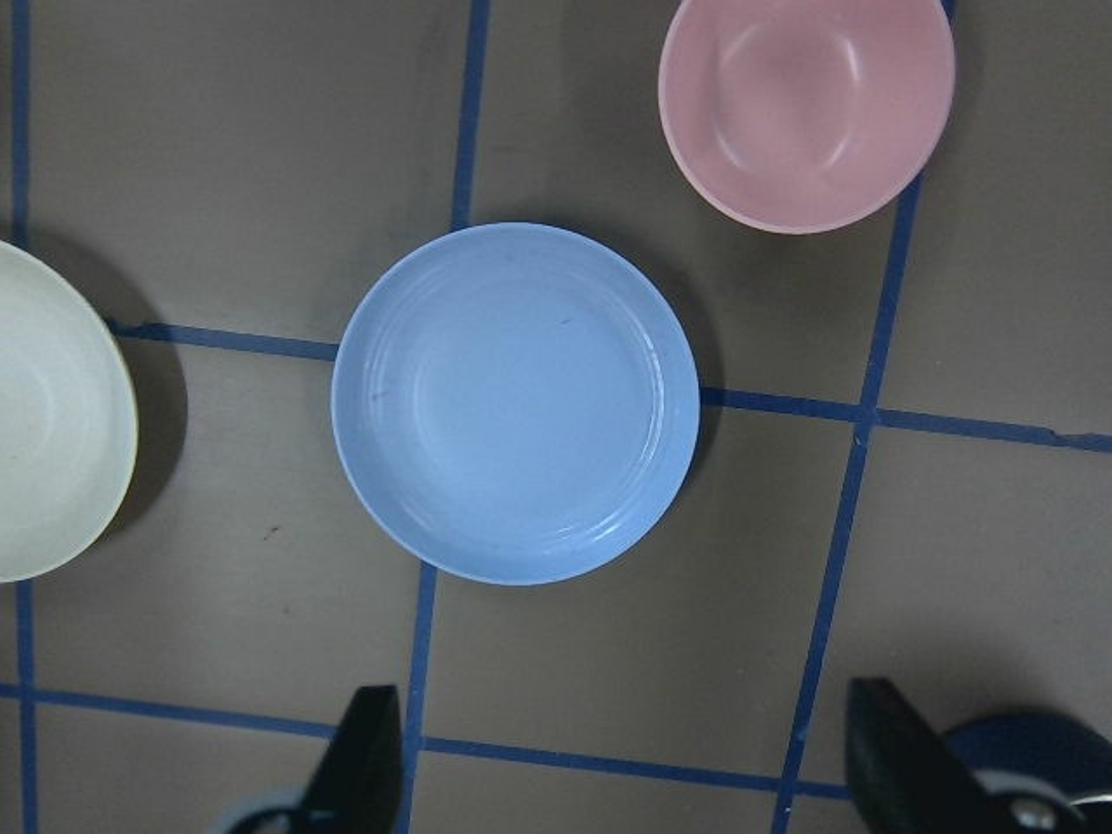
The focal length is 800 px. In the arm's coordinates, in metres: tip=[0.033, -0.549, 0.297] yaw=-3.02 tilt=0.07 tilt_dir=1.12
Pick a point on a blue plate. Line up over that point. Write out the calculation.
Blue plate: pixel (515, 386)
Going straight down, the gripper lands at: (602, 438)
Gap right in the image ≈ -0.049 m
Gap up in the image ≈ 0.030 m
Image right, in the arm's axes = (cos(yaw), sin(yaw)) = (cos(-3.02), sin(-3.02)) = (-0.993, -0.121)
Image up, in the arm's axes = (-sin(yaw), cos(yaw)) = (0.121, -0.993)
Move = gap right × image right + gap up × image up = -0.049 × (-0.993, -0.121) + 0.030 × (0.121, -0.993) = (0.052, -0.024) m
Goal = tip + move = (0.033, -0.549) + (0.052, -0.024) = (0.085, -0.573) m
Length of the move = √(0.052² + (-0.024)²) = 0.057 m
Lined up before the move (within 0.02 m)? 0.057 ≥ 0.02, so no
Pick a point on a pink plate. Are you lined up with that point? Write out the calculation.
Pink plate: pixel (805, 108)
Going straight down, the gripper lands at: (602, 438)
Gap right in the image ≈ 0.107 m
Gap up in the image ≈ 0.176 m
Image right, in the arm's axes = (cos(yaw), sin(yaw)) = (cos(-3.02), sin(-3.02)) = (-0.993, -0.121)
Image up, in the arm's axes = (-sin(yaw), cos(yaw)) = (0.121, -0.993)
Move = gap right × image right + gap up × image up = 0.107 × (-0.993, -0.121) + 0.176 × (0.121, -0.993) = (-0.085, -0.188) m
Goal = tip + move = (0.033, -0.549) + (-0.085, -0.188) = (-0.052, -0.737) m
Length of the move = √((-0.085)² + (-0.188)²) = 0.206 m
Lined up (within 0.02 m)? 0.206 ≥ 0.02, so no
